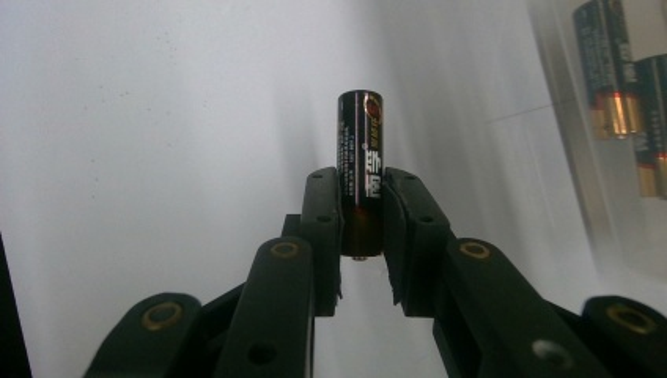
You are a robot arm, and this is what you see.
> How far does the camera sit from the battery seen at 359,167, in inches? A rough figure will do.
4 in
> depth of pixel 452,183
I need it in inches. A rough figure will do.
6 in
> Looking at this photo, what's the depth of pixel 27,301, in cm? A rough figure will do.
14 cm
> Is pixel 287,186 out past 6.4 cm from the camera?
yes
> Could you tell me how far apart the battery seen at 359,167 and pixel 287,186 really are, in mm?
53 mm
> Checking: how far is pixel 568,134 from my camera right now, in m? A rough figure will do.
0.15 m
